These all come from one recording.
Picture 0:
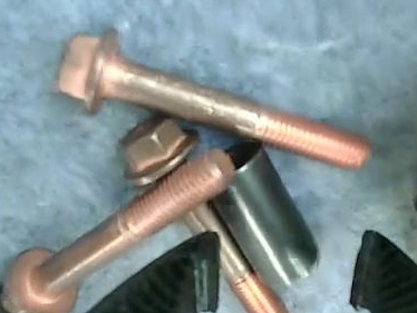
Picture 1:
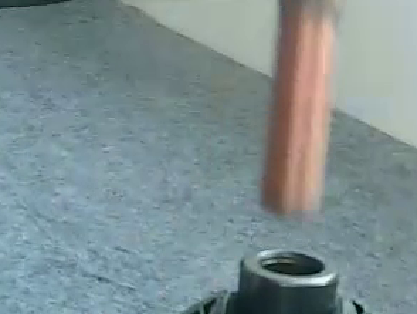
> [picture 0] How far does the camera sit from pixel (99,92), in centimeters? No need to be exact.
roughly 12 centimeters
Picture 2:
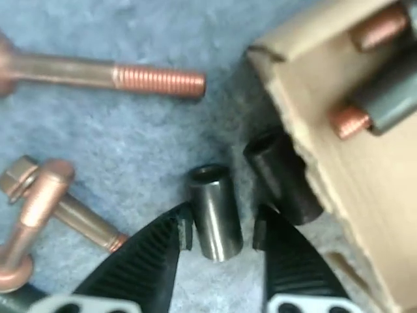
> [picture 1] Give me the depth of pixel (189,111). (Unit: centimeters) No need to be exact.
roughly 55 centimeters
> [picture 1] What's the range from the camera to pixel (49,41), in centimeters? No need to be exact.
roughly 65 centimeters
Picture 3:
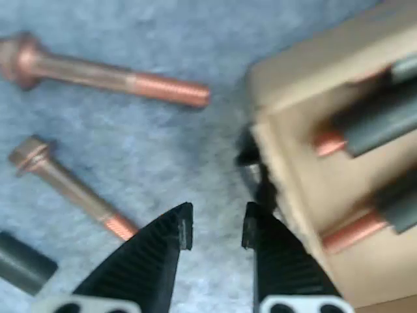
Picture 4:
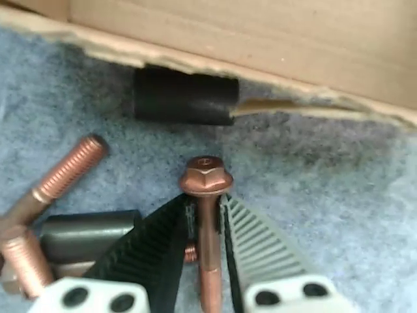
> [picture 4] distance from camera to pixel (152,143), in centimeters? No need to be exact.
roughly 12 centimeters
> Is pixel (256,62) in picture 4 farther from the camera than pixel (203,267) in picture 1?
no
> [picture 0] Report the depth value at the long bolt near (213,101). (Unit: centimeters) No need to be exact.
roughly 12 centimeters
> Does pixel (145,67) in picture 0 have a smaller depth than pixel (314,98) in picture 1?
no
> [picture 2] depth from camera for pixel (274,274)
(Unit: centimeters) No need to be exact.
roughly 9 centimeters
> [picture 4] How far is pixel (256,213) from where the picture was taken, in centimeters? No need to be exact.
roughly 10 centimeters
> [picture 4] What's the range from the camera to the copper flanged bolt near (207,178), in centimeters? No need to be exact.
roughly 10 centimeters
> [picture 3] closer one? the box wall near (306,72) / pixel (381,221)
the box wall near (306,72)
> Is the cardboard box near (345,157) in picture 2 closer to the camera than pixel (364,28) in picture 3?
no
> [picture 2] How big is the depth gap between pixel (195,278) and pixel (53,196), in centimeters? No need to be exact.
roughly 4 centimeters
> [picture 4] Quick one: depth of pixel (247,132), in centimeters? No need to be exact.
roughly 12 centimeters
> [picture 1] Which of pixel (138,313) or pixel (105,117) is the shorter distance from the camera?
pixel (138,313)
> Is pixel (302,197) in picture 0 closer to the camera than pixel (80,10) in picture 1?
yes
